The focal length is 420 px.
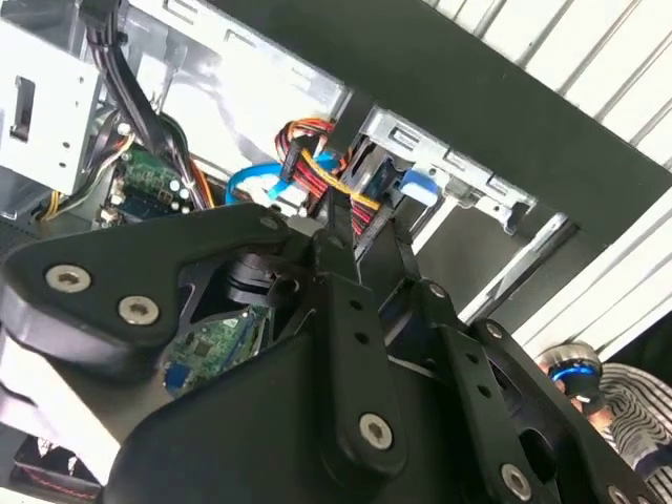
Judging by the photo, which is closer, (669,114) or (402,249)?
(402,249)

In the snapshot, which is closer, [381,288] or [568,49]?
[381,288]

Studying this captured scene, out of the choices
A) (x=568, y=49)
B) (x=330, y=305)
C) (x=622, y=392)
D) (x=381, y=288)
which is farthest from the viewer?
(x=622, y=392)

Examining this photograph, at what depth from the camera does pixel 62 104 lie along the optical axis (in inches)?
6.49

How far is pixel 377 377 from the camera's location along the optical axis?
7.6cm

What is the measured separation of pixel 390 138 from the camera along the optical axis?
0.162m

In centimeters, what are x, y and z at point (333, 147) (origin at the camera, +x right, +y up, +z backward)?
(0.0, 4.0, -16.5)

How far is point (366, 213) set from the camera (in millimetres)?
194

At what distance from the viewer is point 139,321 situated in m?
0.068

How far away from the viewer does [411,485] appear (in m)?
0.068

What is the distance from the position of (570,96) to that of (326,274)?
31.3cm

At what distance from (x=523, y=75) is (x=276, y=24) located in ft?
0.285

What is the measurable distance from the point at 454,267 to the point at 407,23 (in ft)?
0.588

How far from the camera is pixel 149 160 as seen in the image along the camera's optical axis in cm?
33.5

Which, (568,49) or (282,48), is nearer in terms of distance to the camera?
(282,48)

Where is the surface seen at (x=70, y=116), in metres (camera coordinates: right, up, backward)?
(-0.107, 0.054, -0.167)

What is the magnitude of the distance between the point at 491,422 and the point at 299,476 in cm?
3.9

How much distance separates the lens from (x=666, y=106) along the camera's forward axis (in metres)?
0.319

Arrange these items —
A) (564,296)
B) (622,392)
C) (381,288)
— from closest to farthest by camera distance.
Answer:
(381,288), (564,296), (622,392)

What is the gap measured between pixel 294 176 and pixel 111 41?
3.83 inches

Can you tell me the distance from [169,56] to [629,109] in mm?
340

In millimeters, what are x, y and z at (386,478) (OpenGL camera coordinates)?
(8, -34, -61)

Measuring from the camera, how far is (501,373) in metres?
0.109
